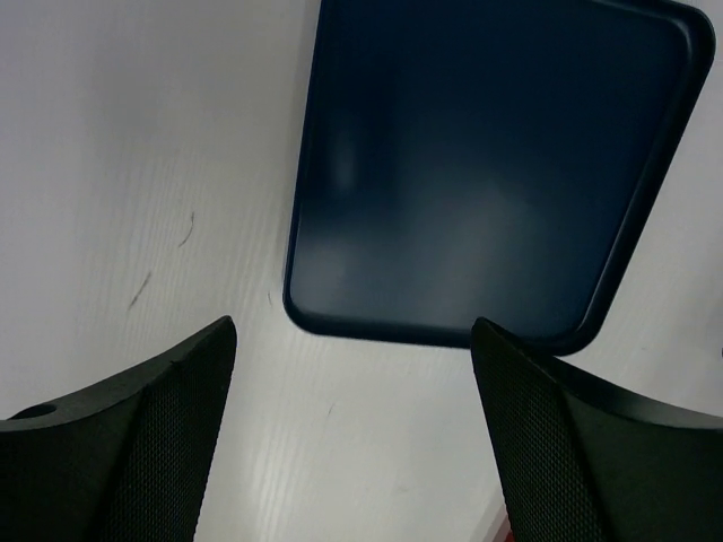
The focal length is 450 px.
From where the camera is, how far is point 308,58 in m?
0.203

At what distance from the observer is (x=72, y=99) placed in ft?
0.649

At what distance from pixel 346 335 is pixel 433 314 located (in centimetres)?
5.2

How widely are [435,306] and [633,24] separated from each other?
0.172m

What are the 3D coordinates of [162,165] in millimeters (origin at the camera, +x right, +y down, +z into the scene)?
(-96, -52, 212)

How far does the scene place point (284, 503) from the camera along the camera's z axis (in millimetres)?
297

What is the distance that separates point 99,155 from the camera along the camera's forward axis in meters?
0.207

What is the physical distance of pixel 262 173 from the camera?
0.719ft

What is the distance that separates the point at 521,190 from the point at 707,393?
0.707 feet

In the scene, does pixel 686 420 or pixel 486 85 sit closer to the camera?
pixel 686 420

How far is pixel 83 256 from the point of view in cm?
22.3

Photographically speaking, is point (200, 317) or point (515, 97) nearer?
point (515, 97)

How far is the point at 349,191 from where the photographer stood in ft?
0.740

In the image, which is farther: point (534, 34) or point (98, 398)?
point (534, 34)

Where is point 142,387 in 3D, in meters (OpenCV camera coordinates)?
(-0.043, 0.022, 0.086)

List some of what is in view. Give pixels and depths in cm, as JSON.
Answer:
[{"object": "blue lid", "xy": [486, 169], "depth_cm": 23.0}]

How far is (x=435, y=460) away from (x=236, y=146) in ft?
0.768

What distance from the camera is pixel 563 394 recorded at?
0.273 feet
